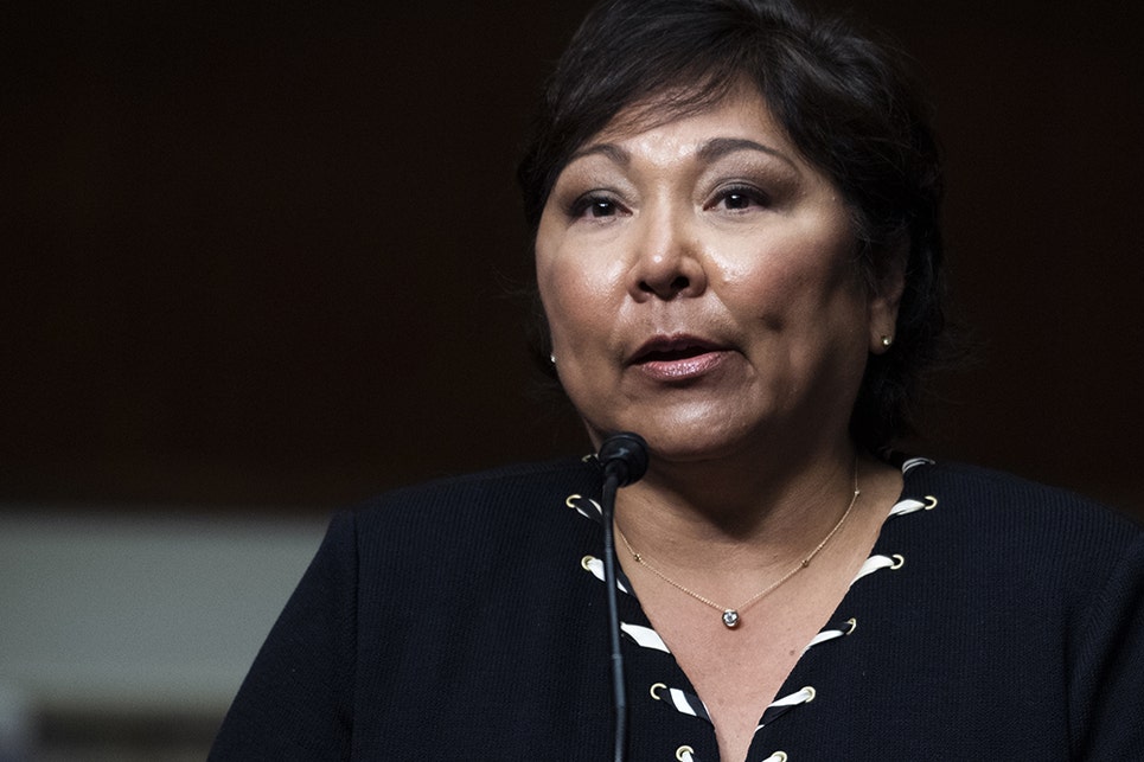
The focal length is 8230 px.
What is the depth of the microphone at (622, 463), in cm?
354.8
